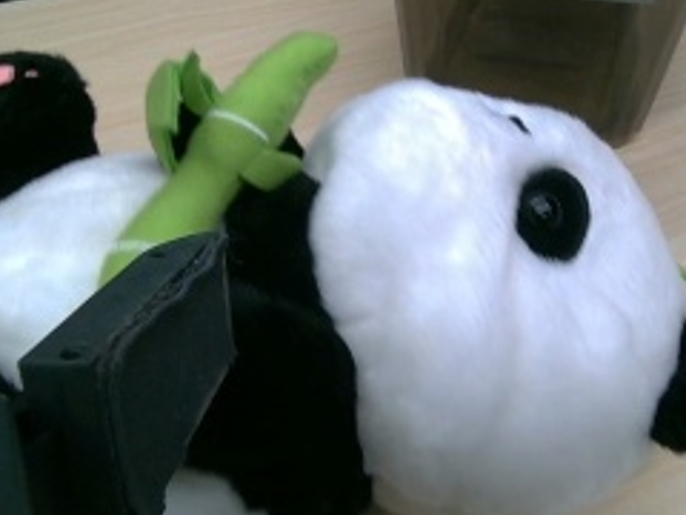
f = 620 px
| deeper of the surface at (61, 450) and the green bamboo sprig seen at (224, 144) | the green bamboo sprig seen at (224, 144) |
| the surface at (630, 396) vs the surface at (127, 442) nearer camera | the surface at (127, 442) |
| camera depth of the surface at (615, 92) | 11.0 in |
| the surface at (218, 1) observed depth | 17.9 in |
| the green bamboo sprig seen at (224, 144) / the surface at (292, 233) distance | 1.0 in |
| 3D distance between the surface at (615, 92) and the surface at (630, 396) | 7.3 in |
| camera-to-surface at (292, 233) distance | 5.6 in |
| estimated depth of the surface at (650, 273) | 5.9 in |
